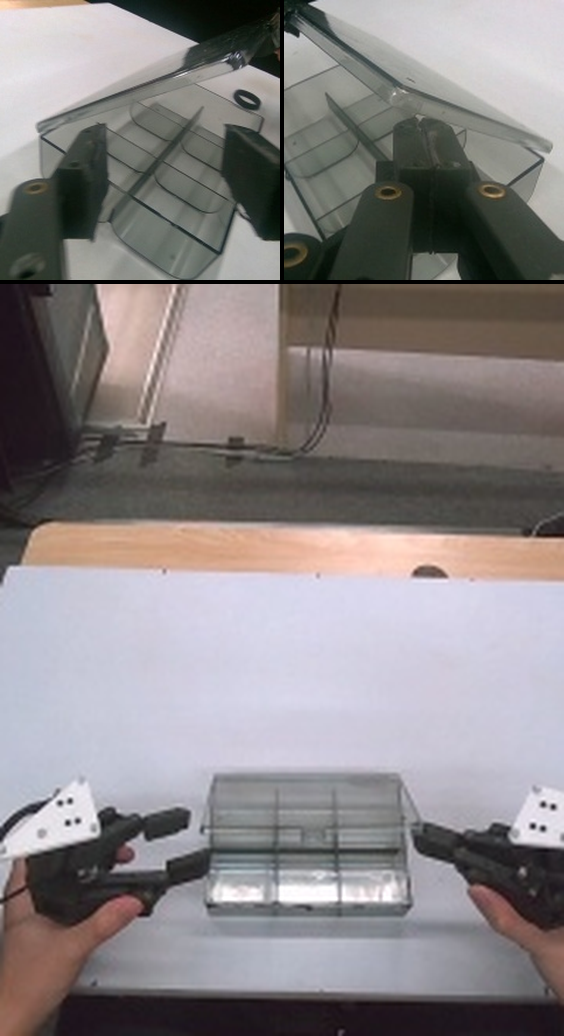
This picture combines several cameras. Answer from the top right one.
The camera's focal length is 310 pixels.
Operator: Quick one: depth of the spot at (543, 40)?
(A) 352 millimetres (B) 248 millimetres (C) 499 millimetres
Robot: (A)
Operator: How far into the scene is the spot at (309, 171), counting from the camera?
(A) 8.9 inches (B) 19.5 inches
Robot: (A)
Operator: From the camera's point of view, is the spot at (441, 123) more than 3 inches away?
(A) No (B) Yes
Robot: (B)
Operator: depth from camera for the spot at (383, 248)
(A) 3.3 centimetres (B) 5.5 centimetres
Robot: (B)
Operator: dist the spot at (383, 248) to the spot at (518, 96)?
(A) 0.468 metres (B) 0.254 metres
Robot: (B)
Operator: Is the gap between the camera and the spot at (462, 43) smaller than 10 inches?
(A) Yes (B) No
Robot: (B)
